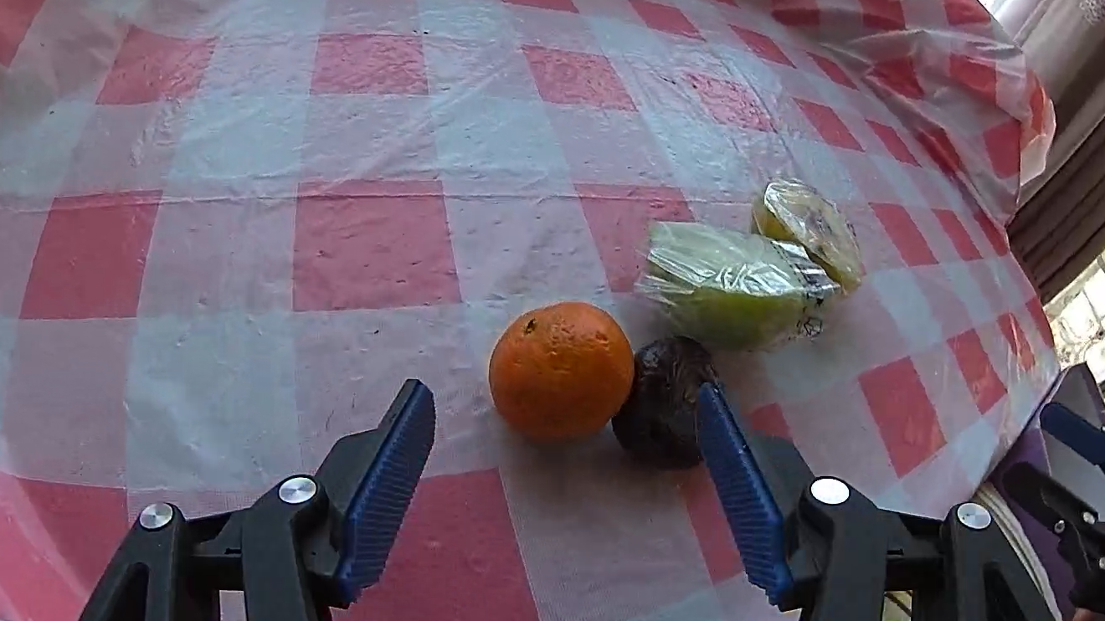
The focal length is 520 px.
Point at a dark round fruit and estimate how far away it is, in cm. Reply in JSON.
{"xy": [655, 422], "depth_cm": 14.3}
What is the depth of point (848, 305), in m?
0.24
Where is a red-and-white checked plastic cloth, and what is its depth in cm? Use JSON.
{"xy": [288, 70], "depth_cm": 20.7}
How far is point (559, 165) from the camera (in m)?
0.23
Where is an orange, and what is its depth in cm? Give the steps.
Position in the image: (562, 369)
Endpoints: (489, 386), (632, 358)
Span in the image = sqrt((632 - 489)^2 + (386 - 358)^2) = 146 px
Real span: about 3.9 cm
Depth = focal length * real span / span in the image = 520 * 3.9 / 146 = 13.9 cm
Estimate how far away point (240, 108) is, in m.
0.19
